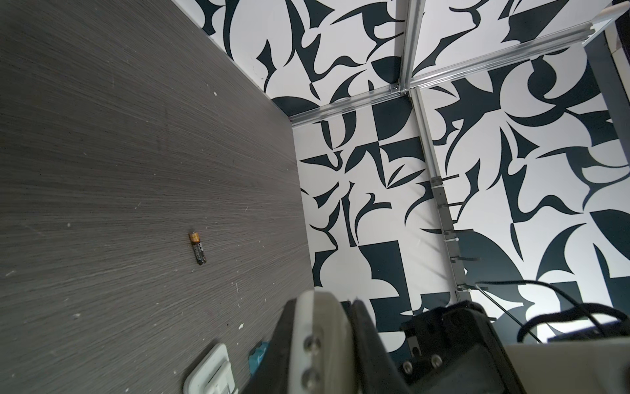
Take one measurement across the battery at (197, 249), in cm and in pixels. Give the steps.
Actual size: about 4.4 cm
Opposite edges: (193, 232), (202, 264)
Apparent size = sqrt((202 - 193)^2 + (264 - 232)^2) = 33 px
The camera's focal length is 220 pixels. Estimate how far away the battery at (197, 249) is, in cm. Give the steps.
Distance from the camera = focal length * actual size / apparent size = 220 * 4.4 / 33 = 29.3 cm
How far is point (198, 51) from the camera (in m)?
0.391
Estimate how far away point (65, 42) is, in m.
0.210
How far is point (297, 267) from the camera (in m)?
0.626
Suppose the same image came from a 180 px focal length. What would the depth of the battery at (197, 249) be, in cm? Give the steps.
Distance from the camera = focal length * actual size / apparent size = 180 * 4.4 / 33 = 24.0 cm
